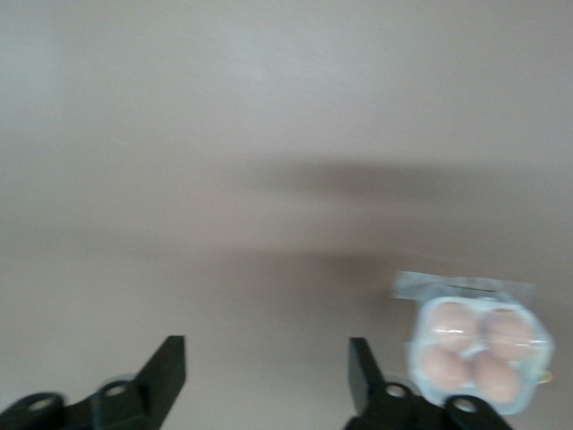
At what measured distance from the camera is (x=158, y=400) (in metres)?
0.13

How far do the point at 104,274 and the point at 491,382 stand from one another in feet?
1.34

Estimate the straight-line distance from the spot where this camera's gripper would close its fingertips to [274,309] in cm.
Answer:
21.1

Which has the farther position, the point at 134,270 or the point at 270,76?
the point at 134,270

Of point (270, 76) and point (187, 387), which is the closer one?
point (270, 76)

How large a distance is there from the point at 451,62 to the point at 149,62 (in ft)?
0.85

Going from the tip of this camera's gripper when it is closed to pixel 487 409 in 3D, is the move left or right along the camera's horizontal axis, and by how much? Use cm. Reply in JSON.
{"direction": "right", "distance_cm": 6.7}

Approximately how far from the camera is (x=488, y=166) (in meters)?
0.31

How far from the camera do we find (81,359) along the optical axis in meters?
0.42

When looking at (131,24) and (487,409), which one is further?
(131,24)

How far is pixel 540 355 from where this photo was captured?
32.2 cm

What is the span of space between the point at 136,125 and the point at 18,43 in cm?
12.5

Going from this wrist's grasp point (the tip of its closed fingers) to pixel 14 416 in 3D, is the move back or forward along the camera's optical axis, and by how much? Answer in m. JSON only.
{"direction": "back", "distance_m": 0.068}

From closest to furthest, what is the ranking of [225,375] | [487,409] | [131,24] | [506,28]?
1. [487,409]
2. [506,28]
3. [131,24]
4. [225,375]

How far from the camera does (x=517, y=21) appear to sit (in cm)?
27.1

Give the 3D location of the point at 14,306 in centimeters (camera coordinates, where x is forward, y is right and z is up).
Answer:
(40.7, -32.5, -10.4)

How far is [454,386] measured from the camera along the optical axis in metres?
0.33

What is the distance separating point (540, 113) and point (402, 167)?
0.12 metres

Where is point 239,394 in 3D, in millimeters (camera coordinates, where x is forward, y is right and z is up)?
(413, -60, -210)

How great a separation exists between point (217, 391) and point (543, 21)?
48.3cm

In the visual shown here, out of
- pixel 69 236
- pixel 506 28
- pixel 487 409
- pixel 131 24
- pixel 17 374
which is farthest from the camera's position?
pixel 17 374

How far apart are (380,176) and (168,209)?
209mm

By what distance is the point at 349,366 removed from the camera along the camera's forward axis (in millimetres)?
150

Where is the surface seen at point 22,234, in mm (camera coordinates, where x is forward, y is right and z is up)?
(376, -291, -17)

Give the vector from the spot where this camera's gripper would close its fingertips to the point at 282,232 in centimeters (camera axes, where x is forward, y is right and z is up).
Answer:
(18.1, 0.4, 4.9)

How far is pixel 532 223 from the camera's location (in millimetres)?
316

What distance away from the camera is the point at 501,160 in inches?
11.95
